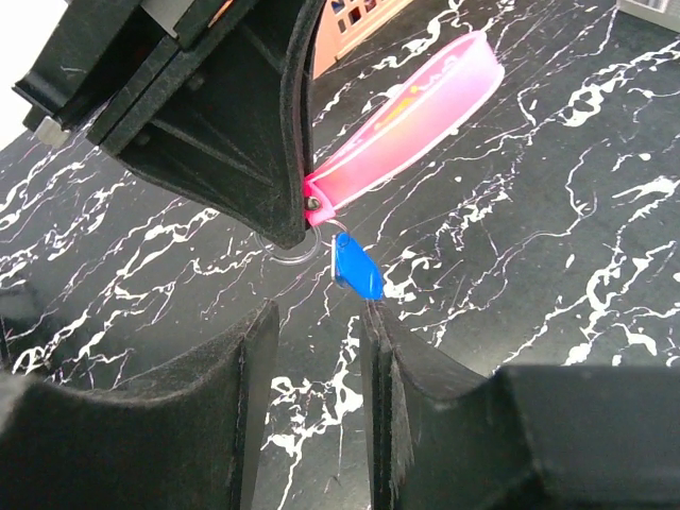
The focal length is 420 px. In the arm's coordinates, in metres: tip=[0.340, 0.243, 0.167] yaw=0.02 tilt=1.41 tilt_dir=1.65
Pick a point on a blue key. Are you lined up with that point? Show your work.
Blue key: at (353, 268)
Spot straight below the gripper: (399, 392)
Offset right in the image ≈ 0.006 m (measured parallel to the ground, though from here the point appears left of the landing spot)
Offset up in the image ≈ 0.030 m
Image right, in the arm's axes = (cos(yaw), sin(yaw)) = (cos(0.02), sin(0.02)) = (1.000, 0.020)
Image up, in the arm's axes = (-sin(yaw), cos(yaw)) = (-0.020, 1.000)
Move = offset right × image right + offset up × image up = 0.006 × (1.000, 0.020) + 0.030 × (-0.020, 1.000) = (0.005, 0.030) m
Goal = tip + move = (0.340, 0.243) + (0.005, 0.030) = (0.345, 0.273) m
Length of the move = √(0.005² + 0.030²) = 0.030 m
Lined up (within 0.02 m)? 0.030 ≥ 0.02, so no
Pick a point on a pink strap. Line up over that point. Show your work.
Pink strap: at (461, 77)
Spot straight below the gripper: (399, 392)
Offset right in the image ≈ 0.062 m
Offset up in the image ≈ 0.067 m
Image right, in the arm's axes = (cos(yaw), sin(yaw)) = (cos(0.02), sin(0.02)) = (1.000, 0.020)
Image up, in the arm's axes = (-sin(yaw), cos(yaw)) = (-0.020, 1.000)
Move = offset right × image right + offset up × image up = 0.062 × (1.000, 0.020) + 0.067 × (-0.020, 1.000) = (0.061, 0.068) m
Goal = tip + move = (0.340, 0.243) + (0.061, 0.068) = (0.401, 0.311) m
Length of the move = √(0.061² + 0.068²) = 0.091 m
Lined up already (within 0.02 m)? 0.091 ≥ 0.02, so no
